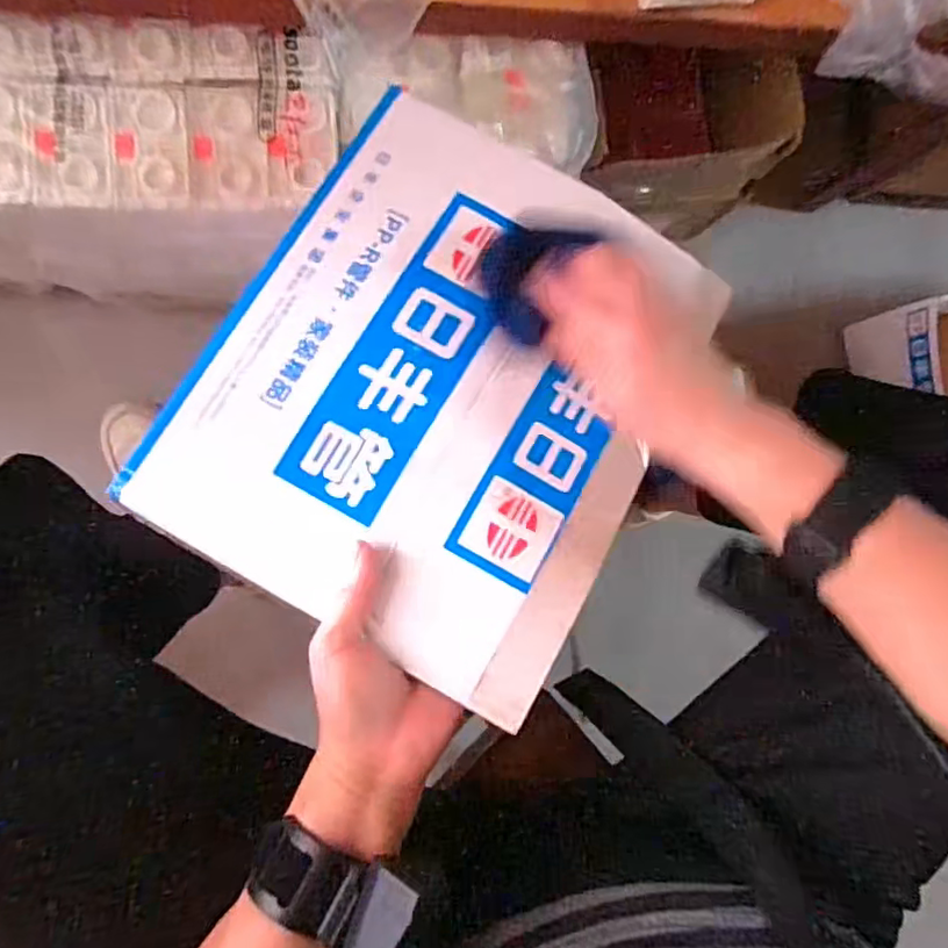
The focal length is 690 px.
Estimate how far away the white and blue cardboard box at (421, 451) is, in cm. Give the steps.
Edges: (563, 173), (308, 613)
Actual span ≈ 28.2 cm
Span in the image = √((563 − 308)² + (613 − 173)²) = 509 px
Distance from the camera = focal length × actual span / span in the image = 690 × 28.2 / 509 = 38.2 cm
